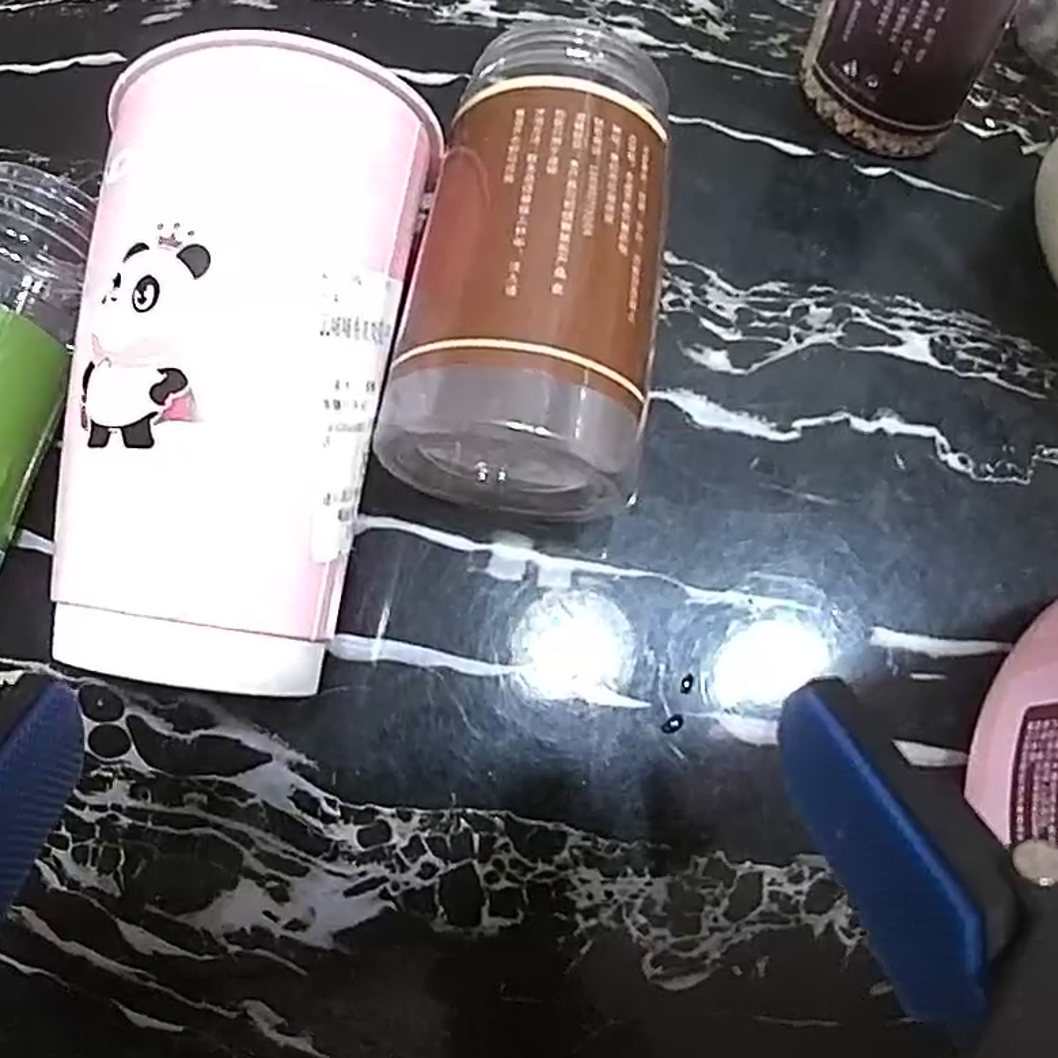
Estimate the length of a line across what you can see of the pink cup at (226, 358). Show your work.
Real size ≈ 6.6 cm
Edge pixels: (77, 336), (380, 382)
Size in the image = √((380 − 77)² + (382 − 336)²) = 306 px
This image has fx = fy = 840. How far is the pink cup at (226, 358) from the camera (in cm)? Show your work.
Distance from the camera = focal length × real size / size in the image = 840 × 6.6 / 306 = 18.1 cm
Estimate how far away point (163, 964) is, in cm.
17.8
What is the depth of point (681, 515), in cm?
21.1
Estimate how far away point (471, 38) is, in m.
0.28
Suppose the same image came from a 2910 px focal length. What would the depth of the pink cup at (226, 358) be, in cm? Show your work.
Distance from the camera = focal length × real size / size in the image = 2910 × 6.6 / 306 = 62.8 cm
